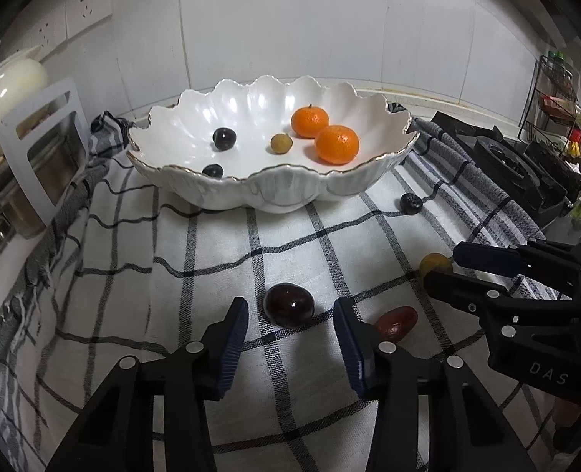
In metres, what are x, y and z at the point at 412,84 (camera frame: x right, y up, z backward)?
(0.251, 0.314, -0.365)

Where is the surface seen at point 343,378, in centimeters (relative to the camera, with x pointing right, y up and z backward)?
(2.9, -7.8, -11.1)

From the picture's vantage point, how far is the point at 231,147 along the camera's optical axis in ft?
0.84

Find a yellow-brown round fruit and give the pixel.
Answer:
(435, 265)

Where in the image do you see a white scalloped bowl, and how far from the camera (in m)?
[278, 169], 0.113 m

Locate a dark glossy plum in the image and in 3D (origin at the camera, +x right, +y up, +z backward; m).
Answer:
[289, 305], at (0.000, -0.037, -0.122)

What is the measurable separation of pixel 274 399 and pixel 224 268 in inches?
3.65

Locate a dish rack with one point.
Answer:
(43,154)

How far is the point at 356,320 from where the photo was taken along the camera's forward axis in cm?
9.4

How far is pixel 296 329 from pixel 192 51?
38.1 cm

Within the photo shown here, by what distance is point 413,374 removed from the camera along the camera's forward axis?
59mm

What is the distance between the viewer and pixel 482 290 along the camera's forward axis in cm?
8.7

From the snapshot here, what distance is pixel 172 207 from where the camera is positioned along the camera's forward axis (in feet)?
0.63

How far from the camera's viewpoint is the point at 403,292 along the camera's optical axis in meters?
0.15

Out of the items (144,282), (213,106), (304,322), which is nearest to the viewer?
(304,322)

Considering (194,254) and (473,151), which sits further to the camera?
(473,151)

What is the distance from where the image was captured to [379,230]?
0.18 m

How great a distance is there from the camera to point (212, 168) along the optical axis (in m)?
0.21

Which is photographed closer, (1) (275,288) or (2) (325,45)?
(1) (275,288)

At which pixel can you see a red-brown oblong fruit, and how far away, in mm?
(397, 322), 120 mm

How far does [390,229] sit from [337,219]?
0.04m

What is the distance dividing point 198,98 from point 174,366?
12.43 inches

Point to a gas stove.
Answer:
(523,165)
